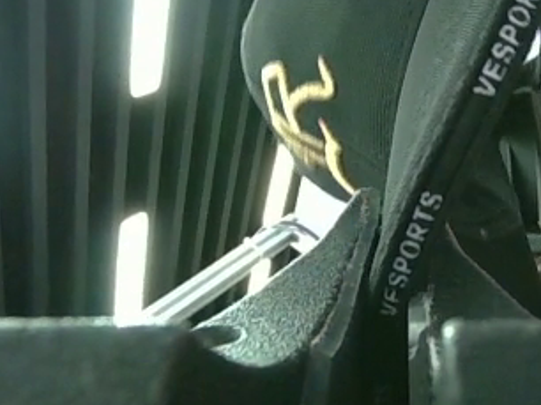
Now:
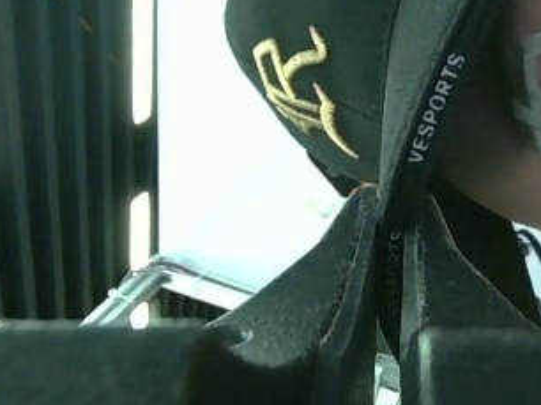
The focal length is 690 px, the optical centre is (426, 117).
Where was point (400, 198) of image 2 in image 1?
moved
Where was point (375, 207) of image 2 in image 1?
on the gripper
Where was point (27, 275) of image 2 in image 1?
[179, 179]
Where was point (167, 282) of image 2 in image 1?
[294, 241]
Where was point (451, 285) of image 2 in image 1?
on the gripper
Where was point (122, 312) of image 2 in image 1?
[250, 259]
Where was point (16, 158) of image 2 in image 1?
[192, 75]
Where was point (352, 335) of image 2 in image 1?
on the gripper
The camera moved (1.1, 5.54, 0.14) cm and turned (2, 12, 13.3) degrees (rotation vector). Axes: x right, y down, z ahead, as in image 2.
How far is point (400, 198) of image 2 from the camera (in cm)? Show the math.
Match in image 1: it moved, so can't triangulate
Estimated depth: about 12.0 cm
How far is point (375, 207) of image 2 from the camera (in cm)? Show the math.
Match in image 1: it moves with the camera, so can't triangulate
Estimated depth: about 12.9 cm
